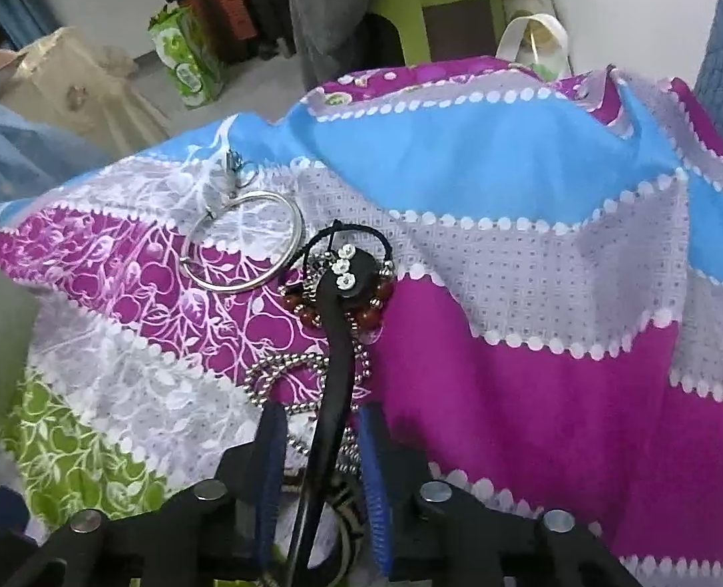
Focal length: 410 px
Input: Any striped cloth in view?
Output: Yes.
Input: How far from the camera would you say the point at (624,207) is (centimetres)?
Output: ~12.8 centimetres.
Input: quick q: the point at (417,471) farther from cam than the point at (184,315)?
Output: No.
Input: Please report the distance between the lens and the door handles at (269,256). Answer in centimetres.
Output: I don't see any door handles in this image.
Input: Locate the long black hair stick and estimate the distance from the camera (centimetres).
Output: (331,396), 12.6 centimetres
